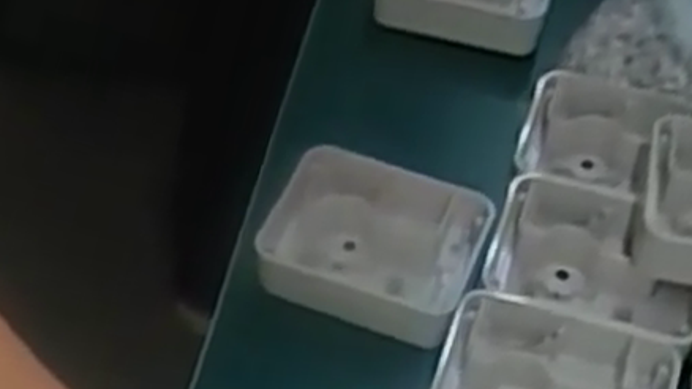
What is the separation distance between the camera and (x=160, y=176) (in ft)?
5.565

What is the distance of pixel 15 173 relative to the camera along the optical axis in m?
1.689

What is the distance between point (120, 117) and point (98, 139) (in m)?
0.056

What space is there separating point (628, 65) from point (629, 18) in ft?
0.108

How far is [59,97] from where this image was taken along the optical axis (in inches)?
66.39

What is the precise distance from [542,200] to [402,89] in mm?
194

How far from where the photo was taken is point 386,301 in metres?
0.680

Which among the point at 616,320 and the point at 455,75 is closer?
the point at 616,320

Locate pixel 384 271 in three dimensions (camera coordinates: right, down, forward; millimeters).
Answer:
(24, 47, 728)

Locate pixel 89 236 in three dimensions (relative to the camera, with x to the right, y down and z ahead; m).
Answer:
(-0.384, 0.063, 1.766)

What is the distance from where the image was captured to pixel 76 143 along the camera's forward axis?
170.9 cm

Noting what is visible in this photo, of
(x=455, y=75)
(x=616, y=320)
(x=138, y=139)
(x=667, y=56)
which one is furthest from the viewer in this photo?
(x=138, y=139)

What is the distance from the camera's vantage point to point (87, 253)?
1775 mm

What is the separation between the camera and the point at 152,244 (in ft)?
5.742

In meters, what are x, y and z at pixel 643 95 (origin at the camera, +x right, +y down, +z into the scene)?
(0.193, -0.064, 0.775)

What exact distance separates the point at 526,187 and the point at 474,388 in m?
0.131

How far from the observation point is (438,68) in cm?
86.5

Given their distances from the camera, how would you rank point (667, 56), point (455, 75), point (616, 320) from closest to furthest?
point (616, 320) < point (667, 56) < point (455, 75)

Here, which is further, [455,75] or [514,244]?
[455,75]

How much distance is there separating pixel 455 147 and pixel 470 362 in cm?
25.0

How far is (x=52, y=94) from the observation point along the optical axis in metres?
1.690

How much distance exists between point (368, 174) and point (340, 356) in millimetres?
113

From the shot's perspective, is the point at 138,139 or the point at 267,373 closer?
the point at 267,373
